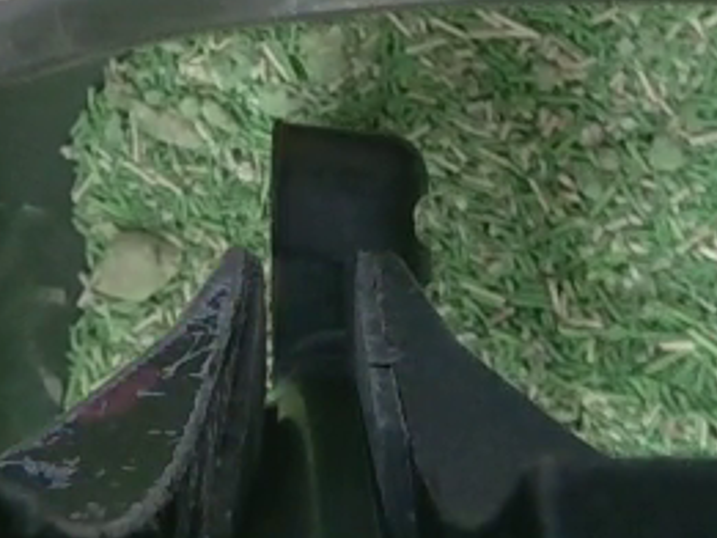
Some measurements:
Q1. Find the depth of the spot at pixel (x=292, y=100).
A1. Its depth is about 0.262 meters.

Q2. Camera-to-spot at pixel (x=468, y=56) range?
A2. Roughly 0.242 meters.

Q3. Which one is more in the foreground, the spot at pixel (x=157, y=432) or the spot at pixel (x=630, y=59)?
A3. The spot at pixel (x=157, y=432) sits closer.

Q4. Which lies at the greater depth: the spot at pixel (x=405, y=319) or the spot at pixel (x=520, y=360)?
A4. The spot at pixel (x=520, y=360), it's more distant.

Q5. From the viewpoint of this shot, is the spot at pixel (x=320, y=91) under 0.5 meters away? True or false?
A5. true

